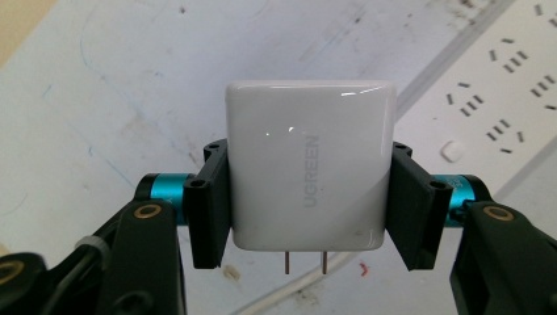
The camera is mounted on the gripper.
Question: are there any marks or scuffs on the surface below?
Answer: yes, there are scribbles and smudges on it.

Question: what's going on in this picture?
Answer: a black gripper with teal parts is holding a white ugreen charger over a pale, marked-up surface.

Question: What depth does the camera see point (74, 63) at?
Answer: ~254 millimeters.

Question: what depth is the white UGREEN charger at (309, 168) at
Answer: ~88 millimeters.

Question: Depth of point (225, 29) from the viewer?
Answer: ~244 millimeters.

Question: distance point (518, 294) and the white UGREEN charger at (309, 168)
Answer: ~54 millimeters.

